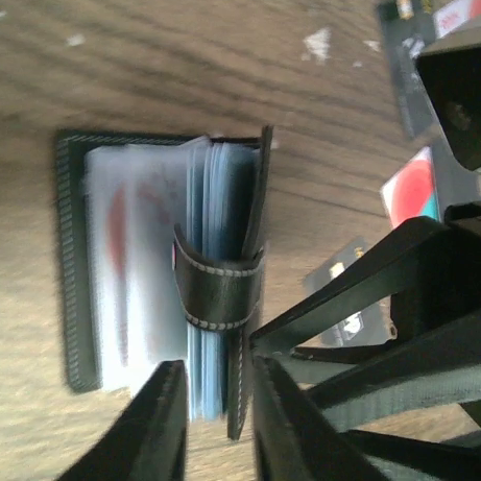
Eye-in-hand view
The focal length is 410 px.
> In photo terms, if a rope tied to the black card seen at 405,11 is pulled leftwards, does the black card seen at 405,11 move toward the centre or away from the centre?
Toward the centre.
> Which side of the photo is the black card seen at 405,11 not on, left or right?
Left.
